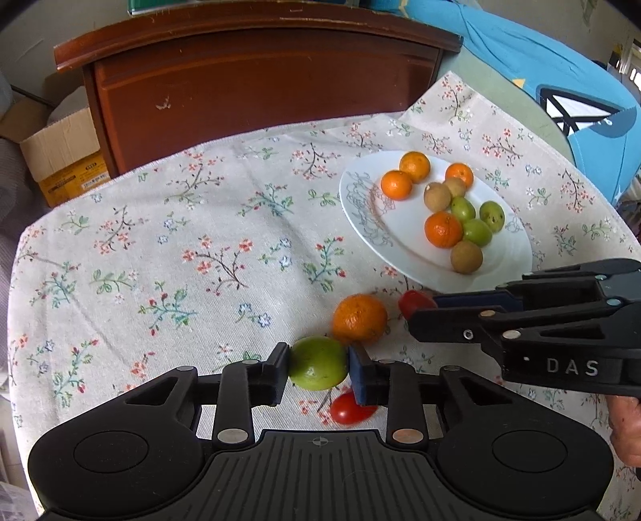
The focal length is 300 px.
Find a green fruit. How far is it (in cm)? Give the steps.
Location: (317, 359)
Edge pixels: (318, 336), (318, 390)
Size in the image = 390 - 336 = 54 px
Actual size ≈ 2.8 cm
Depth = focal length × actual size / size in the image = 300 × 2.8 / 54 = 15.6 cm
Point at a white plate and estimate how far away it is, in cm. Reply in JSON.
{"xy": [390, 225], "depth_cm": 25.1}
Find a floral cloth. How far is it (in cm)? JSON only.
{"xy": [223, 250], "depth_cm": 21.7}
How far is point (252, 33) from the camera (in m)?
0.208
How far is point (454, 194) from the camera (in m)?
0.270
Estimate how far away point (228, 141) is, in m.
0.290
